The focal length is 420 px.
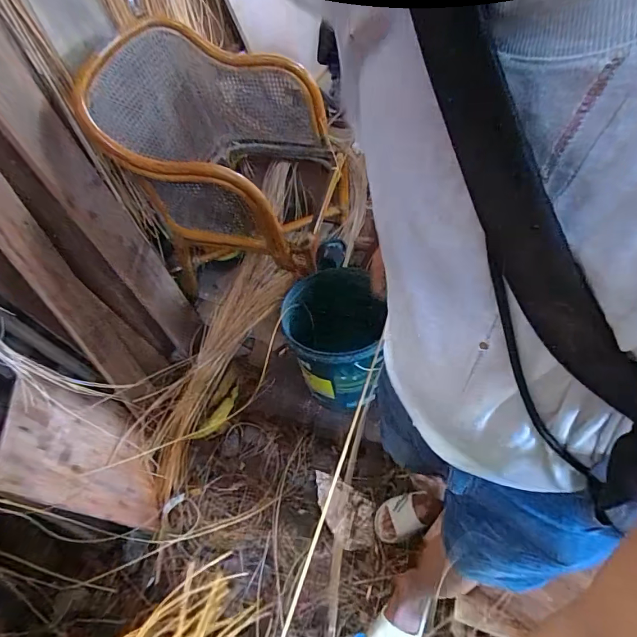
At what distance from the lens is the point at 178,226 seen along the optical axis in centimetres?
129.3

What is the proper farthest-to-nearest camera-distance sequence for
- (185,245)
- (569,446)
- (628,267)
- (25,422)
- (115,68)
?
(185,245) > (115,68) > (25,422) > (569,446) > (628,267)

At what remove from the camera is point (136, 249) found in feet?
4.062

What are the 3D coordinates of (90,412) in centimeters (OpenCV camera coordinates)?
(-62.5, 25.7, 116.2)

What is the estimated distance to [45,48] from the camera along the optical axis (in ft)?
3.357

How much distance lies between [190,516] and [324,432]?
451 millimetres

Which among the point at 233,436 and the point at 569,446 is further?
the point at 233,436

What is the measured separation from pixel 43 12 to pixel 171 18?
373 millimetres

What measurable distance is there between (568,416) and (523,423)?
0.102ft

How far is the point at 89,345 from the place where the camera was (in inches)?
43.46

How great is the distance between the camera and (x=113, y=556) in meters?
1.136

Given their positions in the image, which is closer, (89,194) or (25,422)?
(25,422)

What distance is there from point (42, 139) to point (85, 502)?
86.2cm

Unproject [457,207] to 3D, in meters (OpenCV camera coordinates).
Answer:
(0.075, -0.060, 0.227)

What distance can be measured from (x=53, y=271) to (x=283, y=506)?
2.828 feet

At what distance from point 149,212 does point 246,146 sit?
0.426 m

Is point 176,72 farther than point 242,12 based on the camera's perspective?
No

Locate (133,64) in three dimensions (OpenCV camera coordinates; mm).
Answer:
(-495, -680, 1133)

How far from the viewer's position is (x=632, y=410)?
0.767ft

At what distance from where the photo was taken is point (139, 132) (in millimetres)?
1148

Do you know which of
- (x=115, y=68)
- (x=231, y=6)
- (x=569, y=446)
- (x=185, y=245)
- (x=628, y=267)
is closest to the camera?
(x=628, y=267)

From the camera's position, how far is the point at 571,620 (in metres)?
0.194

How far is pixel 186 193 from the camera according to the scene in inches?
51.12
